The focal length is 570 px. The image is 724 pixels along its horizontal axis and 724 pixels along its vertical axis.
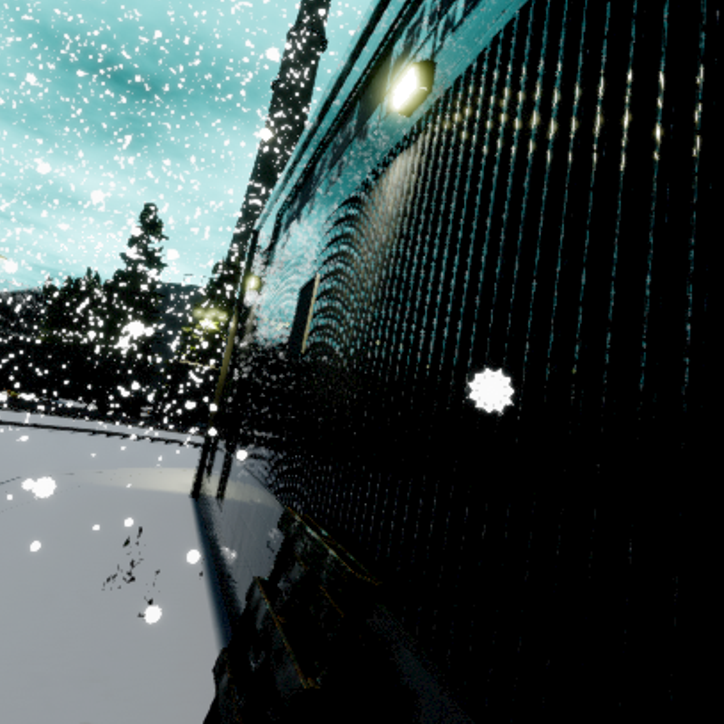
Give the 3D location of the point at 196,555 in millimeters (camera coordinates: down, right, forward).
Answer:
(2435, -2122, 7753)

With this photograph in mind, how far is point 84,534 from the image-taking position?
1050 centimetres

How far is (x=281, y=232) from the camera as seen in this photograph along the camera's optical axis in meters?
12.8

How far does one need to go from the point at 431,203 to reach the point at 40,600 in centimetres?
679

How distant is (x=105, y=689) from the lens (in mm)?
5590

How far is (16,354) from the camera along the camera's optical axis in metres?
38.4

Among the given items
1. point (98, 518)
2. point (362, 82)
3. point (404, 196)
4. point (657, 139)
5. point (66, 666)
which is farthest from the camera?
point (98, 518)

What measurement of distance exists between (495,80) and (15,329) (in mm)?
58815

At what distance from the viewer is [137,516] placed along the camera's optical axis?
495 inches

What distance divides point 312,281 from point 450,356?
430 cm

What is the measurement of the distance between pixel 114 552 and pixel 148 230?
164 feet

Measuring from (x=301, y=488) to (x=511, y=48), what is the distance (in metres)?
4.20

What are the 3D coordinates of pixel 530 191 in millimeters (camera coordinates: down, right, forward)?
(-836, 821, 2657)

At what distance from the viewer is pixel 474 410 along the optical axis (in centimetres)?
281

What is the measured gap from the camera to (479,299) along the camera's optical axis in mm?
2957

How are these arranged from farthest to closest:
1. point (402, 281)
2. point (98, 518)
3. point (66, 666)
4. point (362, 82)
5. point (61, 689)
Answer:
point (98, 518) → point (362, 82) → point (66, 666) → point (61, 689) → point (402, 281)

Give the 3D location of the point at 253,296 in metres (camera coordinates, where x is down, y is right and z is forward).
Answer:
(-1.73, -2.69, 14.16)

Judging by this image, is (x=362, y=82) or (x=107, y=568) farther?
(x=107, y=568)

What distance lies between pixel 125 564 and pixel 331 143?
742 centimetres

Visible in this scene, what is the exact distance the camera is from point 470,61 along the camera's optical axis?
12.1ft

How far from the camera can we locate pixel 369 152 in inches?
232

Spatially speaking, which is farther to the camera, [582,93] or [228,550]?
[228,550]
